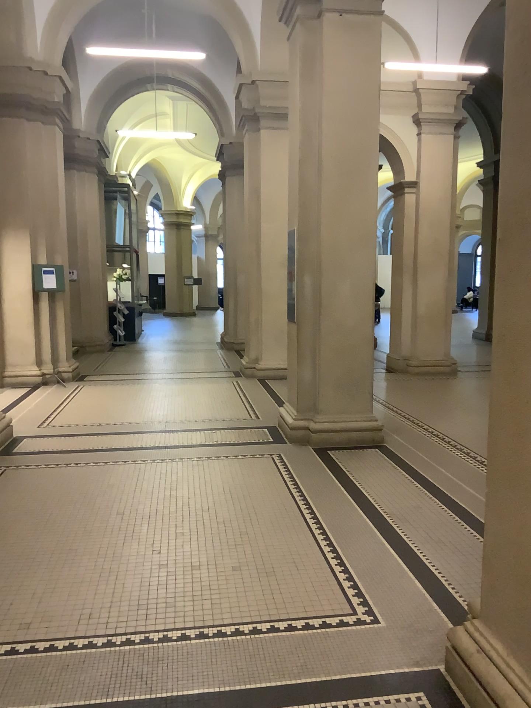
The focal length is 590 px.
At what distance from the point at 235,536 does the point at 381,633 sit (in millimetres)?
1209

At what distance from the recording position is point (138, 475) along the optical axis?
4.66m

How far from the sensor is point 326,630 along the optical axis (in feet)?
8.55

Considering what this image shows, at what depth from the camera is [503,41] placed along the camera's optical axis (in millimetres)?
2029

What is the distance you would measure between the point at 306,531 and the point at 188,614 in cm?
111

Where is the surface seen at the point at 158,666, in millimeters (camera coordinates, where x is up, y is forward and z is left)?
(-1291, 2371, 430)

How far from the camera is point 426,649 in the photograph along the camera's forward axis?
2488 millimetres

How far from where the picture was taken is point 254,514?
3916 mm

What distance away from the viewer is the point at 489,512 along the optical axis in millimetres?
2172

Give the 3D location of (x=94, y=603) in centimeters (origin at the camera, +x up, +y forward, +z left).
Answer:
(-123, 283, 82)

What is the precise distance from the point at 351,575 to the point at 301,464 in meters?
1.90

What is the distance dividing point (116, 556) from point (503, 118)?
2.86m

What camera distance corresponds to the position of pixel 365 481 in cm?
455

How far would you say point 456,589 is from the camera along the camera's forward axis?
9.78 ft

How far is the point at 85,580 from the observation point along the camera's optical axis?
9.93ft

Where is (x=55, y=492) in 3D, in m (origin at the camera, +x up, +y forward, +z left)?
(-1.06, 4.28, 1.52)
